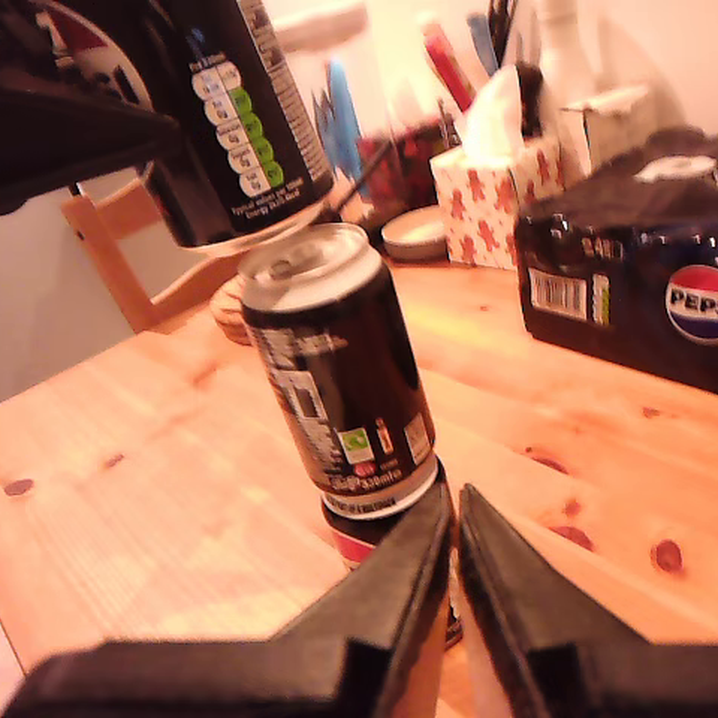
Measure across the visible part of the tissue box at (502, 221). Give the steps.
Real size ≈ 12.0 cm
Endpoints: (495, 160), (509, 269)
Size in pixels = sqrt((509 - 495)^2 + (269 - 160)^2) = 110 px
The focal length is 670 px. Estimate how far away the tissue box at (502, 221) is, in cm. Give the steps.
Depth = focal length * real size / size in pixels = 670 * 12.0 / 110 = 73.1 cm
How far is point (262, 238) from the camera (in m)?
0.240
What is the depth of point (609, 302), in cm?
53.3
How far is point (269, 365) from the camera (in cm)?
27.8
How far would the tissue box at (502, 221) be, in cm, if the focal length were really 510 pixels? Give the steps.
Depth = focal length * real size / size in pixels = 510 * 12.0 / 110 = 55.6 cm
